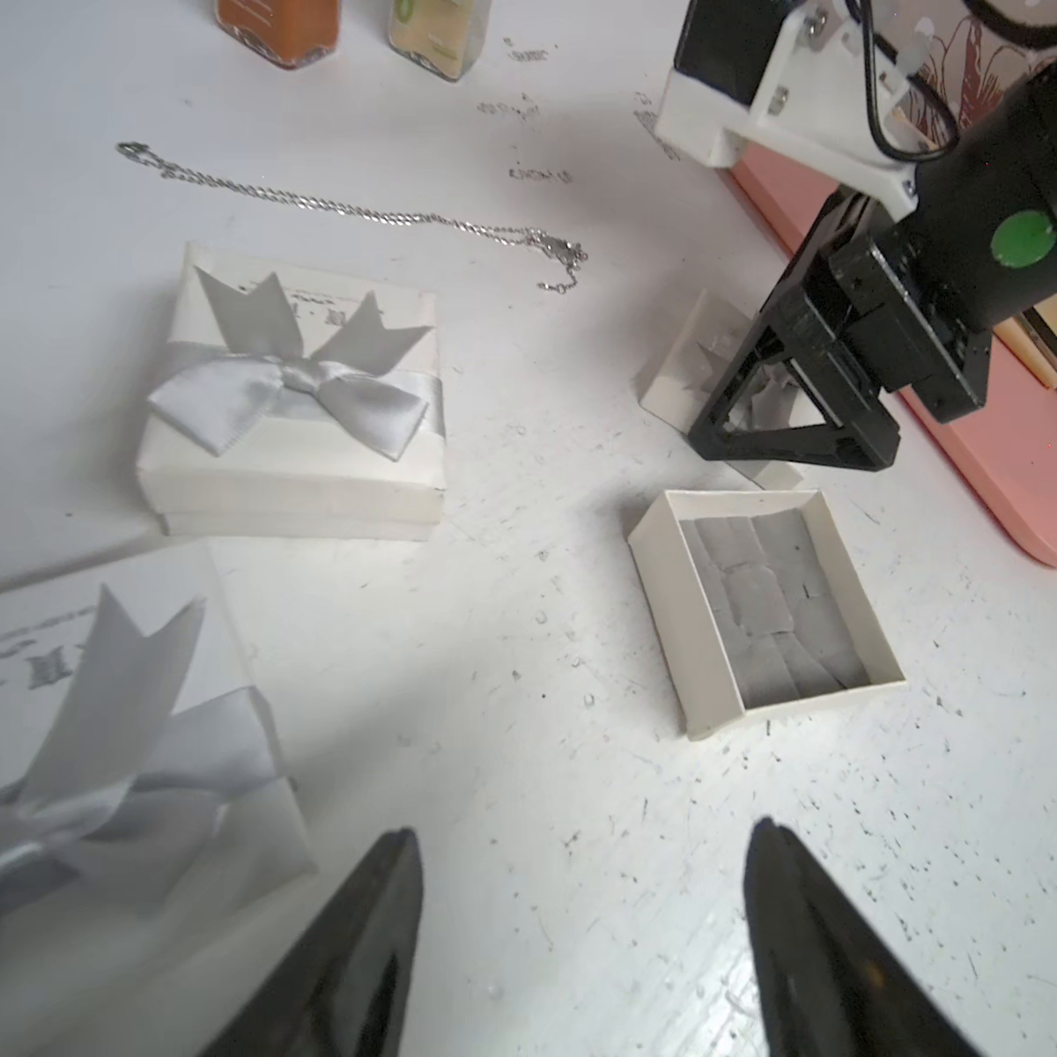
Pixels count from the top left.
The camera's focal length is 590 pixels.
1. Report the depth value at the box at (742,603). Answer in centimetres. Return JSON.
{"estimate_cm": 20.2}
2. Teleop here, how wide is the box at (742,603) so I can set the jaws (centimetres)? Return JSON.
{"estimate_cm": 7.7}
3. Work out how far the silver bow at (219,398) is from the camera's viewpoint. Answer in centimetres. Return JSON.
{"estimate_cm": 14.8}
